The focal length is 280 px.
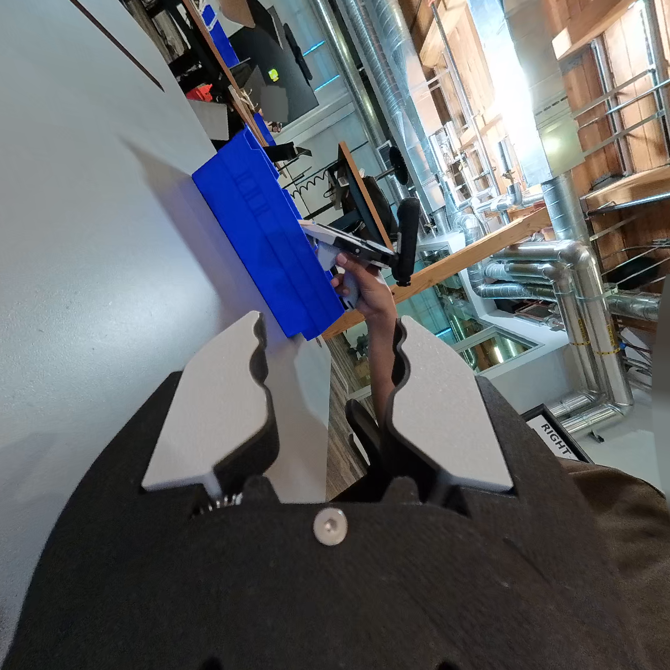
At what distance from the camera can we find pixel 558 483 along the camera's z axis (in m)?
0.061

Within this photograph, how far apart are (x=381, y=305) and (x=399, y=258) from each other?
0.253 ft

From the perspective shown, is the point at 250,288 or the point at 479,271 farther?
the point at 479,271

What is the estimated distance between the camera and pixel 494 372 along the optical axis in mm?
3059

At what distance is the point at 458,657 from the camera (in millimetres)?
37

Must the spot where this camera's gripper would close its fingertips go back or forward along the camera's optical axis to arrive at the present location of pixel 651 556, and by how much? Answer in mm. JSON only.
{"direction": "forward", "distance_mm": 130}

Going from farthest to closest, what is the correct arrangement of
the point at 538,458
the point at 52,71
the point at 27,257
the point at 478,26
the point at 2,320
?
the point at 478,26 → the point at 52,71 → the point at 27,257 → the point at 2,320 → the point at 538,458

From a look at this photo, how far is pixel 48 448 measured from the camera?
0.338 feet

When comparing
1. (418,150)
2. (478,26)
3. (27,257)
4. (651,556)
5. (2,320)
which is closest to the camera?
(2,320)

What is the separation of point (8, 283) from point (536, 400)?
378.9 cm

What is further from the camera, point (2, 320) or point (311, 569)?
point (2, 320)

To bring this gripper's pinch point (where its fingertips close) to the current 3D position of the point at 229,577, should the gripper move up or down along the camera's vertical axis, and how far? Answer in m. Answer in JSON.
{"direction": "down", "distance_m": 0.047}

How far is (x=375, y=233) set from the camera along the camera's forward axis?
5.764 feet

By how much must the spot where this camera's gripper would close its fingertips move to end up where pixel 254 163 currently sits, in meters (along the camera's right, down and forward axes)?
(-0.105, -0.218, 0.228)

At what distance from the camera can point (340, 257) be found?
42.1 centimetres

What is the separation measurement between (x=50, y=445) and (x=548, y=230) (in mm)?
3852

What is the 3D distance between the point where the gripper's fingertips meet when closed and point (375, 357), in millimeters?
336

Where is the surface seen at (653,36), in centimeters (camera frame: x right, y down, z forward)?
(215.9, -202.4, 190.4)

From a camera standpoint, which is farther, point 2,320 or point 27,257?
point 27,257

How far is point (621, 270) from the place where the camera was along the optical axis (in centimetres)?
260.8

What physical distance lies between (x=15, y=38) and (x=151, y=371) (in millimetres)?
252

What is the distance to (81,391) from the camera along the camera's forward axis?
0.123m

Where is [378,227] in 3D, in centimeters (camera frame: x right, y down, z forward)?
(26.0, -64.3, 168.4)

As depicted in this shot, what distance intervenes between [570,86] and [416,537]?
390.7cm

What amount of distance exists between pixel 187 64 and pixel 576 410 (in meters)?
4.762

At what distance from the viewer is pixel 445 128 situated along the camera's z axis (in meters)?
3.990

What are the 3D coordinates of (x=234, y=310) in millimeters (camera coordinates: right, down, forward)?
(-112, -28, 313)
